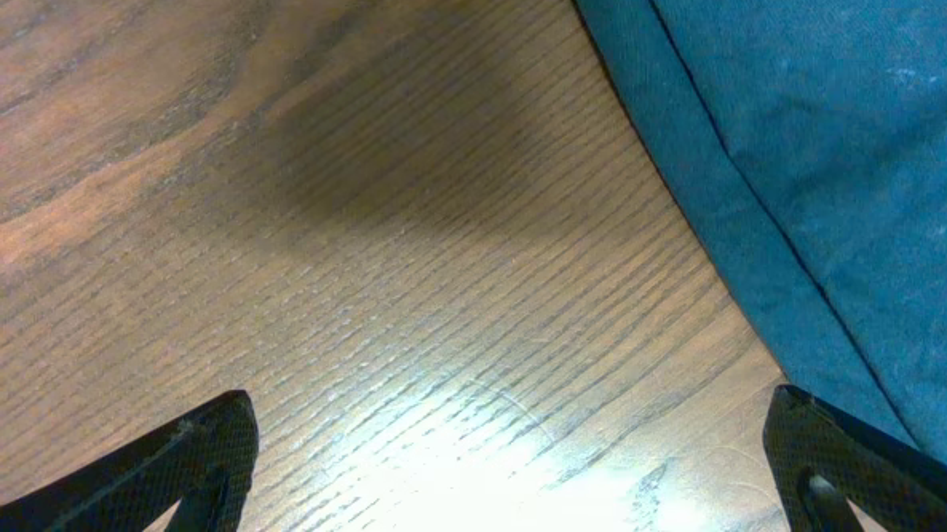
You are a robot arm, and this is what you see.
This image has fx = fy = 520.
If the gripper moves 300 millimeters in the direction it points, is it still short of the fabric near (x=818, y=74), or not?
no

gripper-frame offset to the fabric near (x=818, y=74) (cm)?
Go 10.9 centimeters right, 5.0 centimeters up and 11.8 centimeters forward.

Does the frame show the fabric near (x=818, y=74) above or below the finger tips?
In the frame, the fabric near (x=818, y=74) is above the finger tips.

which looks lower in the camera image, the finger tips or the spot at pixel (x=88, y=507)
The spot at pixel (x=88, y=507) is lower in the camera image.

